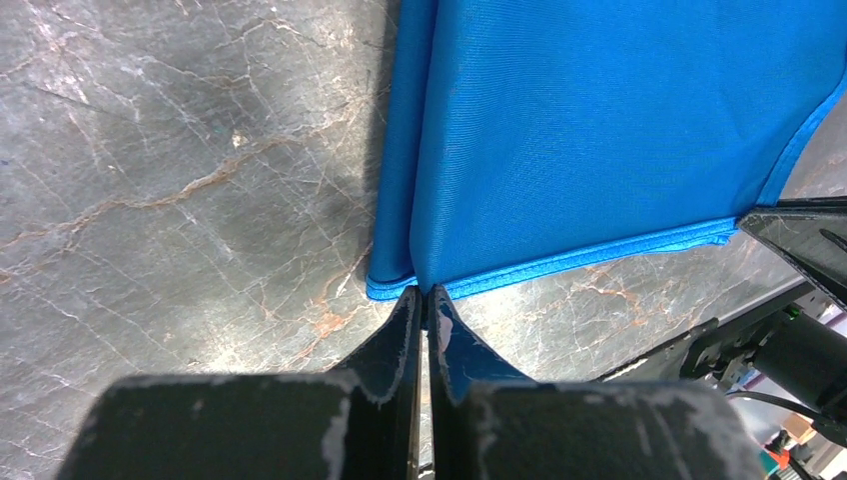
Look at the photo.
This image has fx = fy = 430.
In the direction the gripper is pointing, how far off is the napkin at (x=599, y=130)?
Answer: 63 millimeters.
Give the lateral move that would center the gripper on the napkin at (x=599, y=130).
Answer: 70 millimeters to the right.
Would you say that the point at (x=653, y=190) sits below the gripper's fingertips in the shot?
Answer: No.
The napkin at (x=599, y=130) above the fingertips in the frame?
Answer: Yes.
